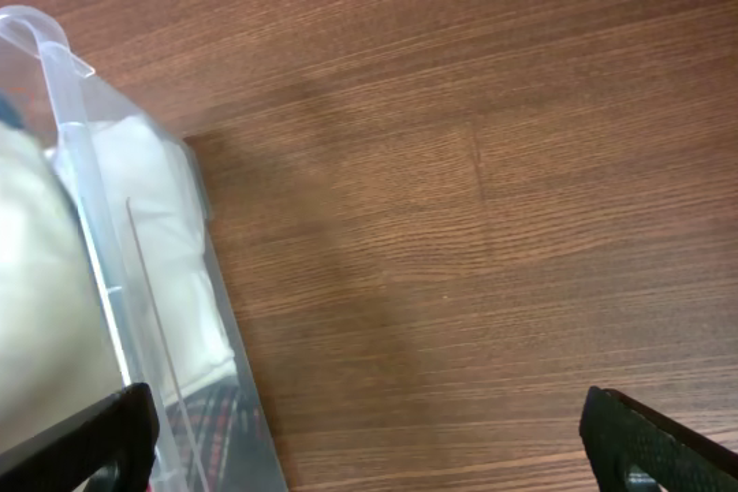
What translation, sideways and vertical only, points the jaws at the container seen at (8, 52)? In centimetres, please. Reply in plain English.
19.1 cm to the left and 6.7 cm up.
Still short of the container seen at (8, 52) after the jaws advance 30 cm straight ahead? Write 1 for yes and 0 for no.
0
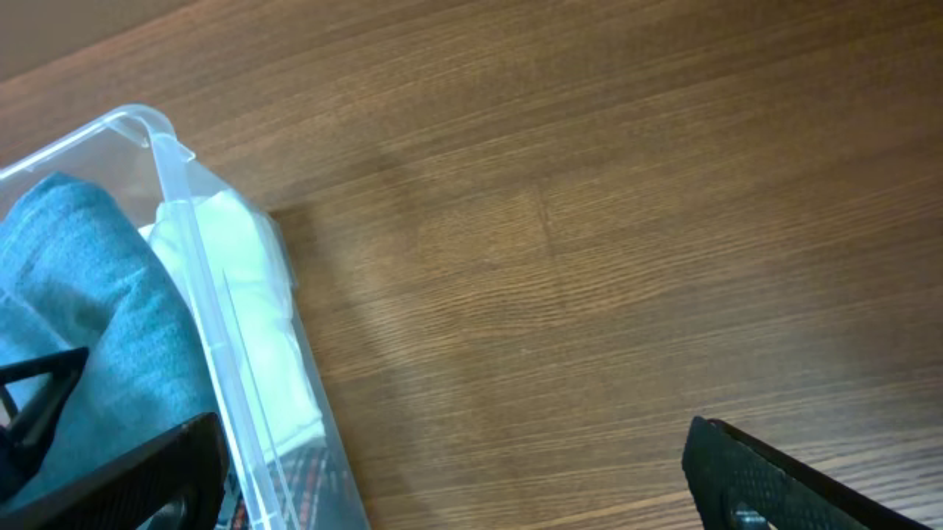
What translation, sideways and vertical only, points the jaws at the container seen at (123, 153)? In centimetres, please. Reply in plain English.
20.4 cm to the left and 1.4 cm up.
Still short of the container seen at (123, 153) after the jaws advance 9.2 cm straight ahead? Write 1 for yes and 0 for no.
1
